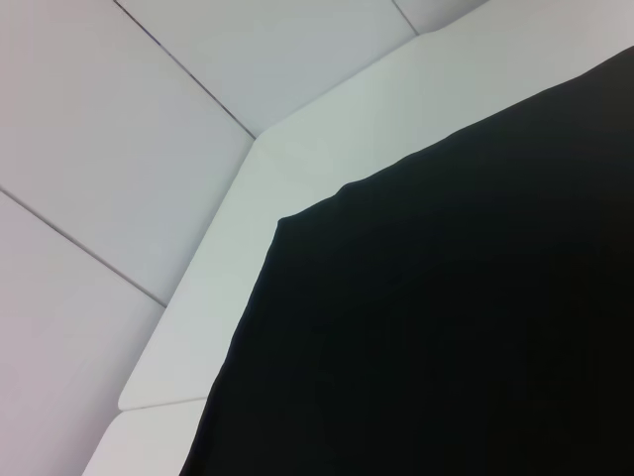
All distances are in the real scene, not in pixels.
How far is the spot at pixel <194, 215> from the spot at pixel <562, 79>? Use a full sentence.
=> A straight line from the spot at pixel <194, 215> to the spot at pixel <562, 79> would be 66.5 centimeters long.
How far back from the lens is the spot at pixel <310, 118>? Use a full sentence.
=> The spot at pixel <310, 118> sits 103.9 centimeters from the camera.
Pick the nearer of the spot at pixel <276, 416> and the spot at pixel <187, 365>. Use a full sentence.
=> Between the spot at pixel <276, 416> and the spot at pixel <187, 365>, the one that comes first in depth is the spot at pixel <276, 416>.
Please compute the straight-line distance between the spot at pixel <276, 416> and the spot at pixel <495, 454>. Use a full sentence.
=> The Euclidean distance from the spot at pixel <276, 416> to the spot at pixel <495, 454> measures 24.0 centimeters.
